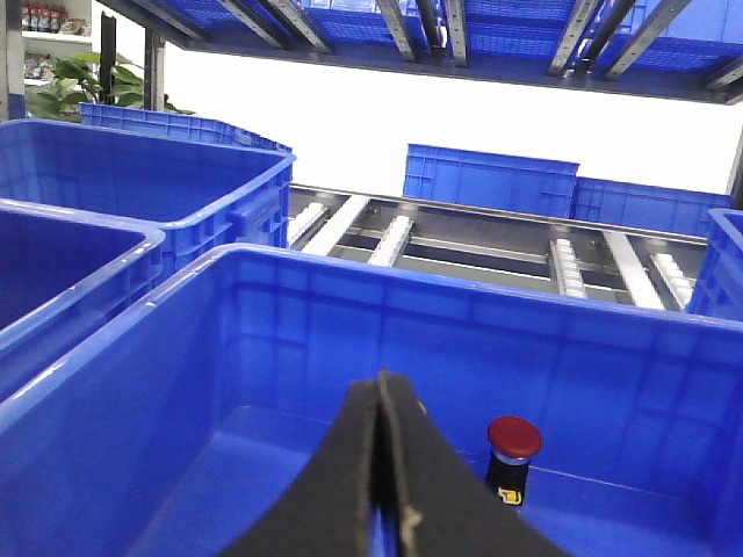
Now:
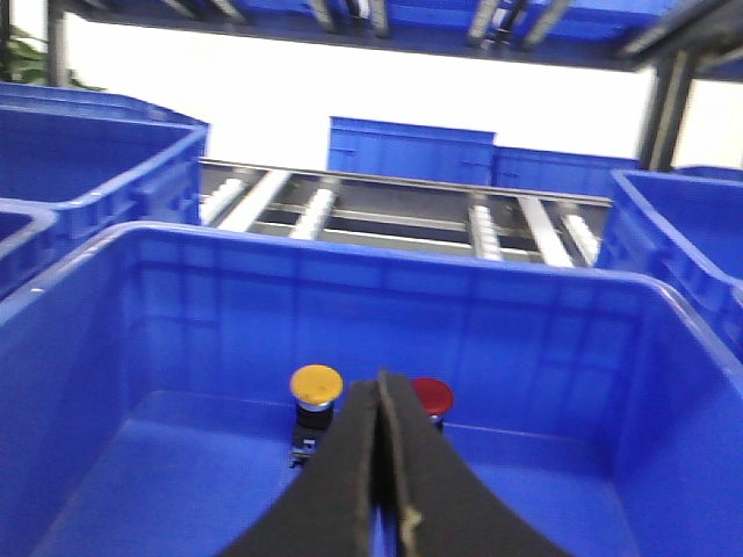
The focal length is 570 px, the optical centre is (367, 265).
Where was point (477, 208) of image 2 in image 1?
[559, 241]
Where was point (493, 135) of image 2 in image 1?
[576, 166]
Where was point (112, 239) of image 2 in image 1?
[215, 259]
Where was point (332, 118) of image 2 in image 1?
[410, 146]
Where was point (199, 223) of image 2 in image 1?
[286, 245]
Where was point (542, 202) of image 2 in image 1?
[629, 237]
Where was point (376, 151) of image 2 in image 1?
[454, 179]
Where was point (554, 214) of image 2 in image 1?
[642, 250]
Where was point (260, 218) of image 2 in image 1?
[341, 242]
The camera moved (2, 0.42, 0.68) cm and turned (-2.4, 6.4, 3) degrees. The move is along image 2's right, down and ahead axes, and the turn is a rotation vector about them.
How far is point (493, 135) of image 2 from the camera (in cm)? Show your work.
Same point in image 1: (576, 166)
Lens distortion: small
Corrected for the turn = (576, 166) rotated by (2.4, -6.4, -3) degrees = (502, 136)
Disparity in x = 502 − 493 = 9 px, too small to triangulate
Estimated depth ≈ 147.4 cm
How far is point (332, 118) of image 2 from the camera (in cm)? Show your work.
Same point in image 1: (410, 146)
Lens distortion: small
Corrected for the turn = (410, 146) rotated by (2.4, -6.4, -3) degrees = (339, 121)
Disparity in x = 339 − 332 = 7 px, too small to triangulate
Estimated depth ≈ 146.9 cm
